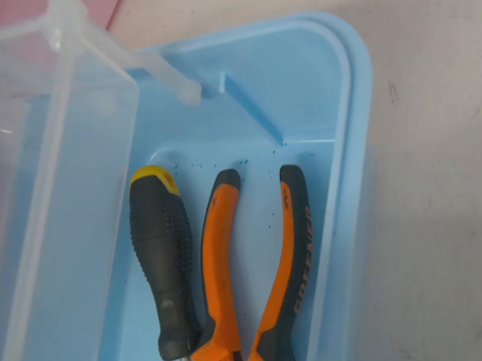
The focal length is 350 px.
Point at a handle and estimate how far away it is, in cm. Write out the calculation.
Location: (159, 222)
Opposite edges: (143, 167), (190, 354)
Size in the image = sqrt((190 - 143)^2 + (354 - 167)^2) = 193 px
Actual size: about 9.6 cm
Depth = focal length * actual size / size in the image = 350 * 9.6 / 193 = 17.4 cm
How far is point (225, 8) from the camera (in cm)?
20.8
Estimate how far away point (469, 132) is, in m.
0.144
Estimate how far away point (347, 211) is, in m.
0.100
